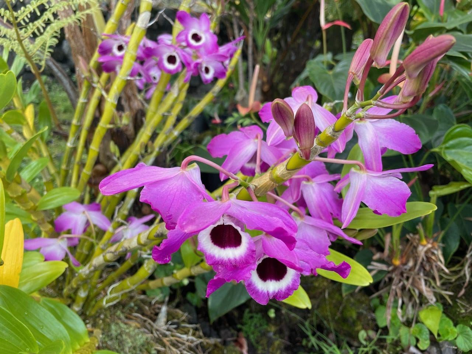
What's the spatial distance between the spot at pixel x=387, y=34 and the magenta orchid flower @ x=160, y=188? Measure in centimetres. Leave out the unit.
13.3
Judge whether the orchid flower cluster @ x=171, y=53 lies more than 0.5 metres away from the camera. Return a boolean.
False
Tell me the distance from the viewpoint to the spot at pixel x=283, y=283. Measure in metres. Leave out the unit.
0.211
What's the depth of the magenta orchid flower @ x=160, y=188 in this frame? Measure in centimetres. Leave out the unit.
19.0
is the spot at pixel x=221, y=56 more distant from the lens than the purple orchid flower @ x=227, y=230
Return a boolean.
True
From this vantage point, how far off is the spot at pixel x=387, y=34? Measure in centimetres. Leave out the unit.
16.8
